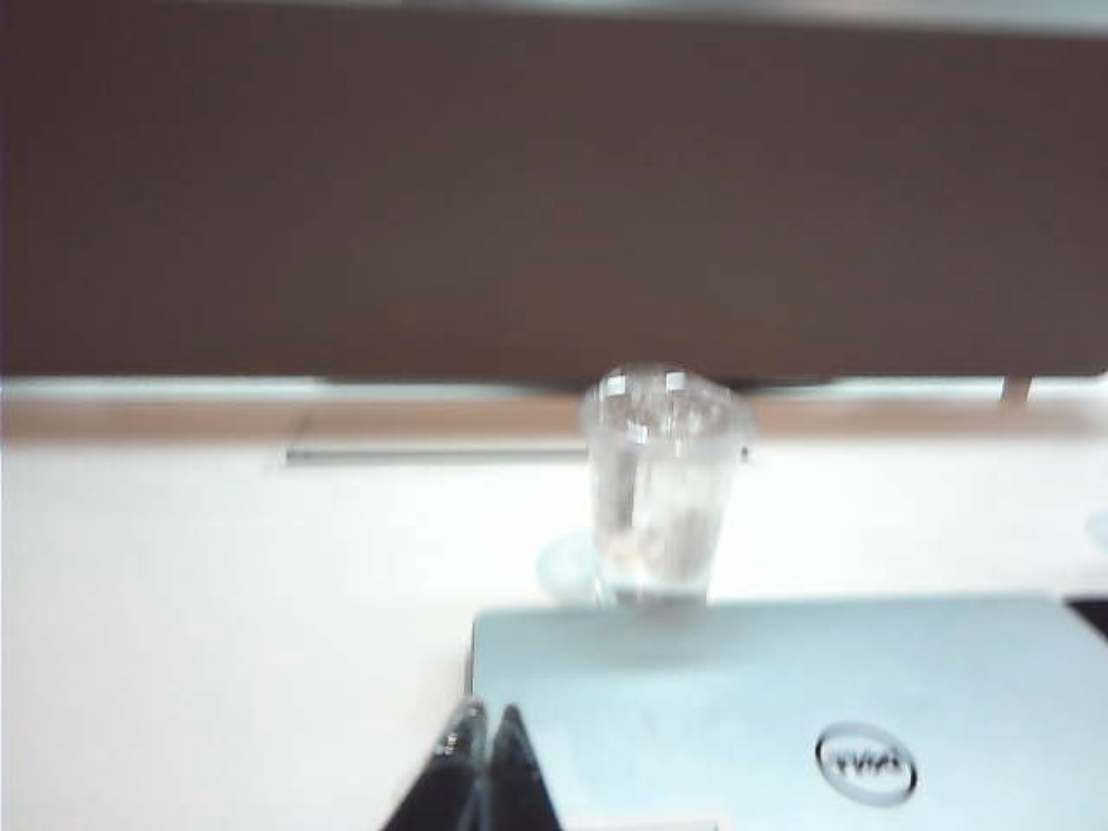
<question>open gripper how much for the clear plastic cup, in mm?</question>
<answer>Roughly 72 millimetres.</answer>
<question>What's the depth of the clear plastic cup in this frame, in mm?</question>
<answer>The clear plastic cup sits about 387 millimetres away.</answer>
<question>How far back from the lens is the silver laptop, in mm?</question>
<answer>Around 356 millimetres.</answer>
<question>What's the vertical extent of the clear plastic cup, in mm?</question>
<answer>I'd say 128 millimetres.</answer>
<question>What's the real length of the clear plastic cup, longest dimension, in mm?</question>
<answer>Best guess, 129 millimetres.</answer>
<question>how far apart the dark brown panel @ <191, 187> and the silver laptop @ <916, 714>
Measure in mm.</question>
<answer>That's roughly 632 millimetres.</answer>
